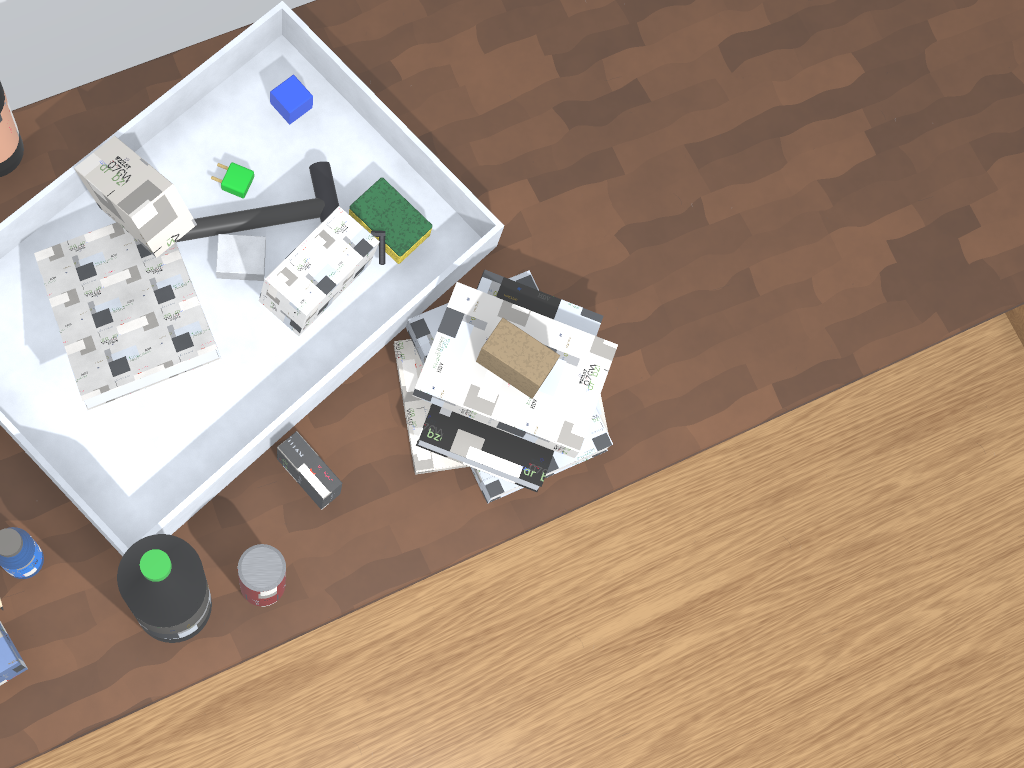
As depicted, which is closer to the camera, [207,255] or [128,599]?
[128,599]

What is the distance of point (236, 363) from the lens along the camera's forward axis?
6.636ft

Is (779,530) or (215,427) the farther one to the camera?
(779,530)

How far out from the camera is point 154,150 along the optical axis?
6.820 feet

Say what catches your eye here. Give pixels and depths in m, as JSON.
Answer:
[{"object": "bottle", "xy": [165, 587], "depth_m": 1.672}, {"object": "box", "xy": [309, 470], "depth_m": 1.934}]

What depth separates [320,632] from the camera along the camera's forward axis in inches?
105.37

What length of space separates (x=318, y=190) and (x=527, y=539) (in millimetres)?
895

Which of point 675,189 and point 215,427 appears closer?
point 215,427

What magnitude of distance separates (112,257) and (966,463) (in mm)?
1602

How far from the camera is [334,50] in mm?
2150

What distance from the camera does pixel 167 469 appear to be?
1978 mm

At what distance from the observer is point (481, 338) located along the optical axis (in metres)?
1.953

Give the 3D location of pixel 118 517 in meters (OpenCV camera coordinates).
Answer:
(-0.464, 0.157, 1.955)

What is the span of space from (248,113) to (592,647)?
43.28 inches

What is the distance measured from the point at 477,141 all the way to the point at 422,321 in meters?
0.275

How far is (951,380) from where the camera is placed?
9.647 ft

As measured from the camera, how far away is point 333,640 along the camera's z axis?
2.676 metres

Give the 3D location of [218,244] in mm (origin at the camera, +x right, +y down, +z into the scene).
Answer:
(-359, -171, 2031)
